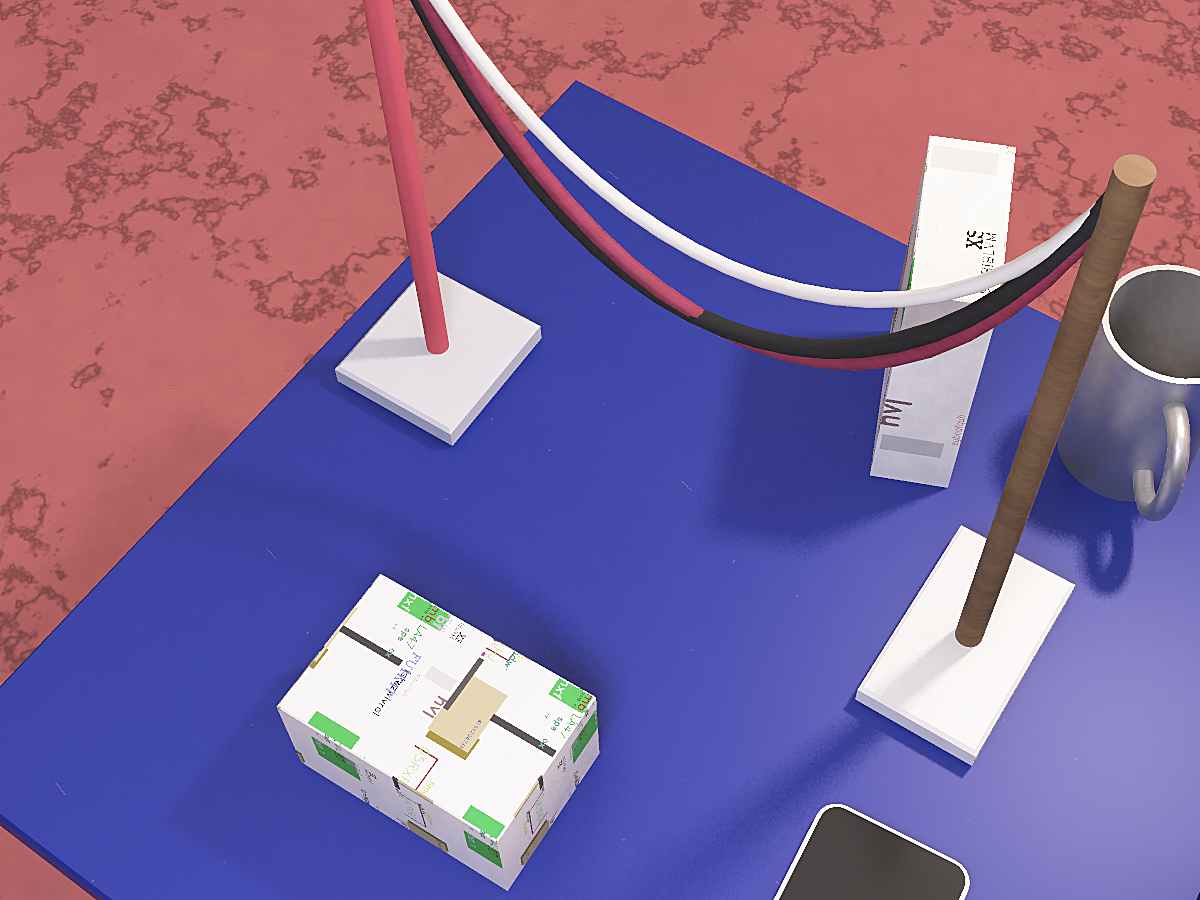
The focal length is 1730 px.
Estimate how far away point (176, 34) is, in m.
1.915
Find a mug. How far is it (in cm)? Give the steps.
Pixel: (1137, 400)
Endpoints: (1108, 497), (1194, 269)
Size in the image = sqrt((1194 - 1108)^2 + (497 - 269)^2) = 244 px
Actual size: about 12.4 cm
Depth = focal length * actual size / size in the image = 1730 * 12.4 / 244 = 87.9 cm
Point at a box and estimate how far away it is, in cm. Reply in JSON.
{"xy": [938, 256], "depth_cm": 76.8}
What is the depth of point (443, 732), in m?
0.749
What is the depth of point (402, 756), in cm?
74.3
